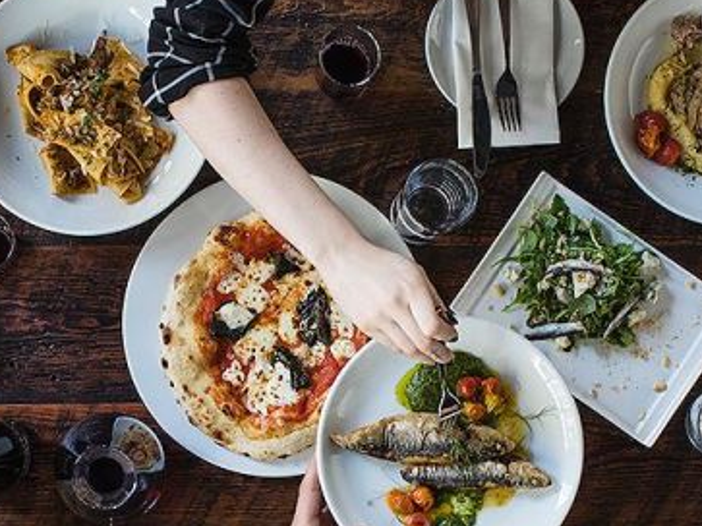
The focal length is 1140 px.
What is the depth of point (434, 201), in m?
2.289
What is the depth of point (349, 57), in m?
2.318
